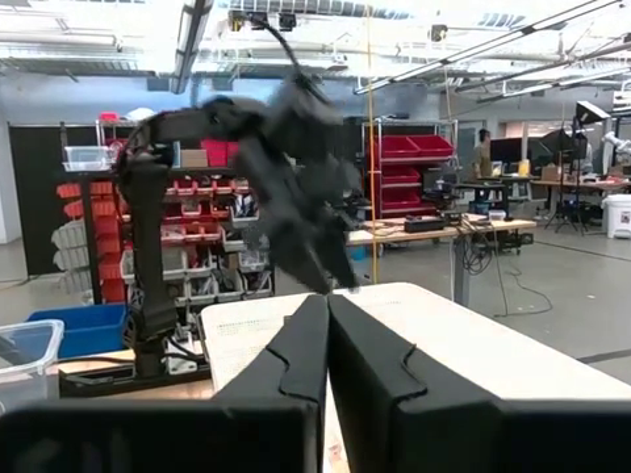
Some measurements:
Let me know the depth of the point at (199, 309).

Roughly 245.7 centimeters

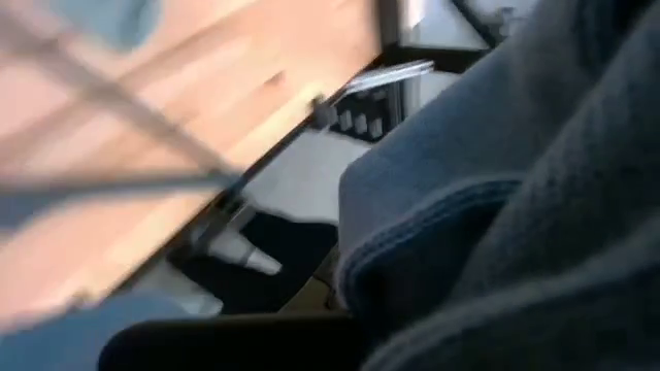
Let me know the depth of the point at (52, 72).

Roughly 27.3 centimeters

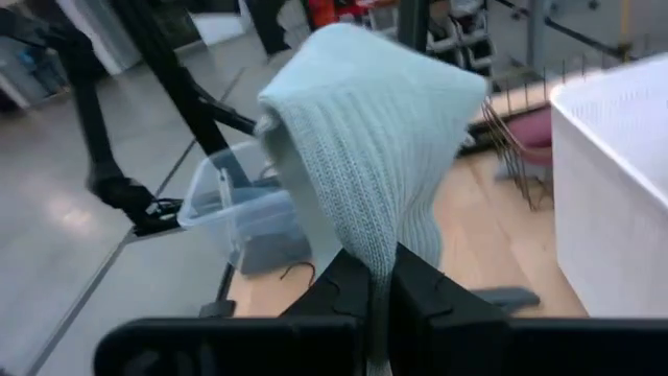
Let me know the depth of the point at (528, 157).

Roughly 49.3 centimeters

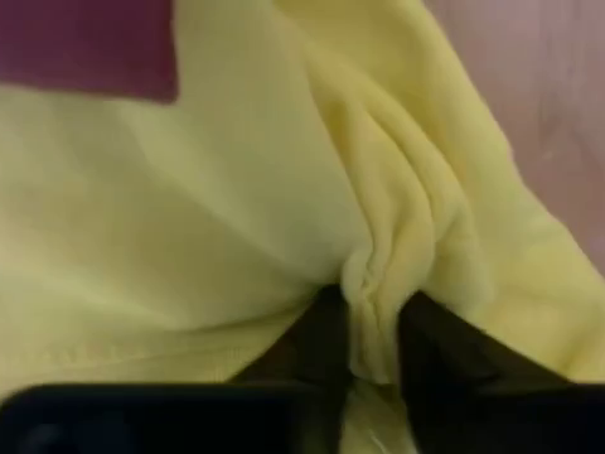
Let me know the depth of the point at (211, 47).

Roughly 9.2 centimeters

